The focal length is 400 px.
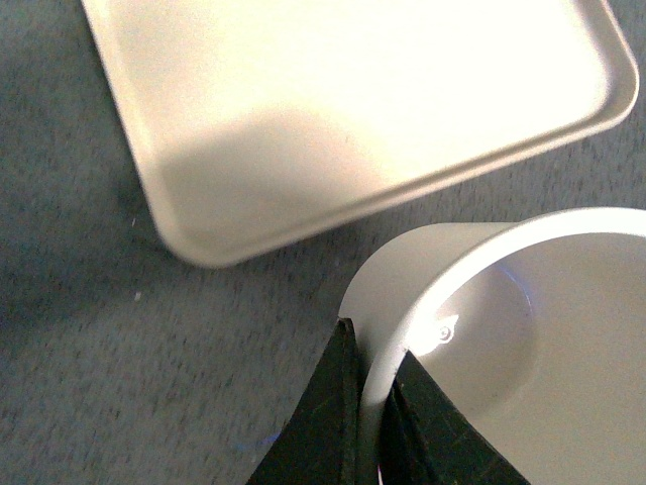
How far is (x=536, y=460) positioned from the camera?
0.132m

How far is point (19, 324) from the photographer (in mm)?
203

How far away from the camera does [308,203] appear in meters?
0.226

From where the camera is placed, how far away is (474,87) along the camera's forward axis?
0.810 ft

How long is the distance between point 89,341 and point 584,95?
0.322 m

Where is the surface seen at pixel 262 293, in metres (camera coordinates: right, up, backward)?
(-0.032, -0.024, -0.216)

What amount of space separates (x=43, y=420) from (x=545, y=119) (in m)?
0.323

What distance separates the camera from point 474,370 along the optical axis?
6.30 inches

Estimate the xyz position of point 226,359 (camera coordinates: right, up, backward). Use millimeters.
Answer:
(-50, -57, -208)

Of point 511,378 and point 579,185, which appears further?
point 579,185

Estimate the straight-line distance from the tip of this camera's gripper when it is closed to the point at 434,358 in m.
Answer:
0.076

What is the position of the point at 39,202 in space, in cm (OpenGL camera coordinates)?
(-15.2, 2.5, -21.5)

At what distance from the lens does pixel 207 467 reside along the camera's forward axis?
19.8 cm

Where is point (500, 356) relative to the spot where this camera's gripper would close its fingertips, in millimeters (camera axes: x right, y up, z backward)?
(61, -21, -57)

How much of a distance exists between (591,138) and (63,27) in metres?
0.327

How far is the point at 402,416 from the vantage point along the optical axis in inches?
2.71

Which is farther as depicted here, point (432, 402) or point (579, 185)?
point (579, 185)

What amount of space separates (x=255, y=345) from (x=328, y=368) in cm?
13.8

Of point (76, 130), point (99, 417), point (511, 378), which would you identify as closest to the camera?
point (511, 378)

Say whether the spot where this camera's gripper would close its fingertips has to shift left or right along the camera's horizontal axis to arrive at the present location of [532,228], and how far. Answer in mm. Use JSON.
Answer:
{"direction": "right", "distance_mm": 29}

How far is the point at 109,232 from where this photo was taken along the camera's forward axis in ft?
0.705

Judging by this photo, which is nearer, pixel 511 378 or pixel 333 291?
pixel 511 378

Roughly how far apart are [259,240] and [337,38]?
5.33 inches

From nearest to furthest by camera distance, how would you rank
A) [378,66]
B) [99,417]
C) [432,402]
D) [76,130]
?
[432,402] → [99,417] → [76,130] → [378,66]

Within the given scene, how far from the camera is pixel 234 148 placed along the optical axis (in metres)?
0.229

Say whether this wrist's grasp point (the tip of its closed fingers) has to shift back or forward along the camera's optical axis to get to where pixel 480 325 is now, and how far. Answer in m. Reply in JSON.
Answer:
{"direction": "forward", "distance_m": 0.060}

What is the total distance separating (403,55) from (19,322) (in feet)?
0.857
